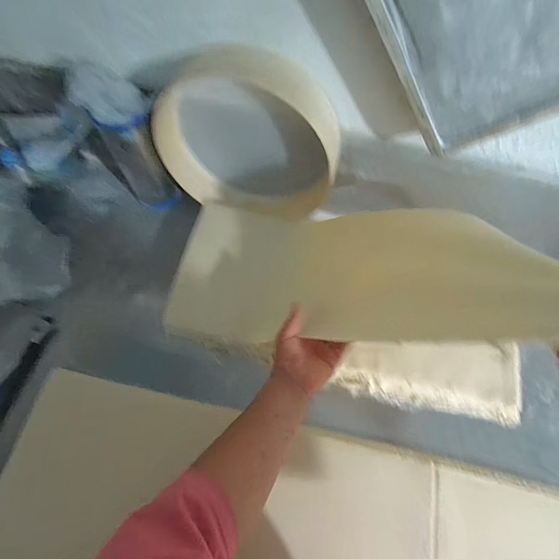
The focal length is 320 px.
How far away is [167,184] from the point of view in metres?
0.641

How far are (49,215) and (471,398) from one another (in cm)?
80.5

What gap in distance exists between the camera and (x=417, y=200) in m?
0.588

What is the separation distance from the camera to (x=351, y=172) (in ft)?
1.860

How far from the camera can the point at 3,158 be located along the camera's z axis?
598 mm

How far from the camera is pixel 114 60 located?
0.502 metres

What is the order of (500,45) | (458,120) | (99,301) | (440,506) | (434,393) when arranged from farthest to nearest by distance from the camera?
(99,301) → (434,393) → (440,506) → (458,120) → (500,45)

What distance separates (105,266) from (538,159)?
0.736 m

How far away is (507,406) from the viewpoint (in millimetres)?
499

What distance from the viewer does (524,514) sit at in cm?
42.6

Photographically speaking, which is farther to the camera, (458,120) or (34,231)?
(34,231)

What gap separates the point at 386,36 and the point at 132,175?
47.4 centimetres

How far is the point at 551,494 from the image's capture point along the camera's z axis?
455mm

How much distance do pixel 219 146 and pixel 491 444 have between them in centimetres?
72.8

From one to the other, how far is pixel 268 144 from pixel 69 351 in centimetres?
49.5

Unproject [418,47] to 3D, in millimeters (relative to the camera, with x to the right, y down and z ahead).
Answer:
(148, -247, 341)

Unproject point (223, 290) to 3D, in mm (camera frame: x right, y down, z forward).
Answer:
(-96, 19, 557)

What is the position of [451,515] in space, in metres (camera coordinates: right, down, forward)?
(0.236, 0.324, 0.442)

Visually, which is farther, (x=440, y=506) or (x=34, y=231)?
(x=34, y=231)

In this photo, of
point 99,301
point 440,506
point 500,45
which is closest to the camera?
point 500,45

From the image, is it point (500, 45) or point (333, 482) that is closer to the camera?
point (500, 45)

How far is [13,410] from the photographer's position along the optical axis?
1.637 feet

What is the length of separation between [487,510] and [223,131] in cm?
70.6
